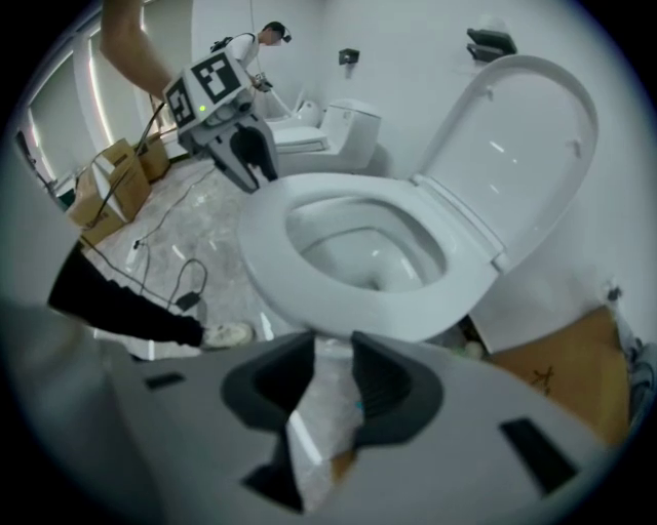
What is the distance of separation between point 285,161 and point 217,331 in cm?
79.6

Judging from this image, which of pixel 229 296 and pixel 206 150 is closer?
pixel 206 150

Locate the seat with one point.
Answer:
(309, 276)

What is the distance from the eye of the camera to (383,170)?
2.953ft

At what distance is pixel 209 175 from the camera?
123.9 cm

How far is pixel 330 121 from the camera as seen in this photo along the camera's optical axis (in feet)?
2.445

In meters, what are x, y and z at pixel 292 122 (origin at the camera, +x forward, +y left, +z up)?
(1.176, 0.389, 1.319)

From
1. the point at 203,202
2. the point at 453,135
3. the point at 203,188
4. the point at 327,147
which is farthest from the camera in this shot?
the point at 203,188

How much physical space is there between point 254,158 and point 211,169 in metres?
1.841

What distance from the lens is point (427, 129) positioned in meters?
0.548

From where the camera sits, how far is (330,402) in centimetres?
42.4

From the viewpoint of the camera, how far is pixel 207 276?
2.128ft

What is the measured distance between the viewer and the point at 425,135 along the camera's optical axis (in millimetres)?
574

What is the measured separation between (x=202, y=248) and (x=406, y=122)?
1348 mm

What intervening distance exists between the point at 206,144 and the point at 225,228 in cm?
87.7

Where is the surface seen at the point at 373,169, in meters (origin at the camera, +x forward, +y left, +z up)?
(0.972, -0.284, 0.625)

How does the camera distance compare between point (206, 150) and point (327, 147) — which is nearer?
point (206, 150)

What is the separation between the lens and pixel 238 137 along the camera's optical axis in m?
0.171
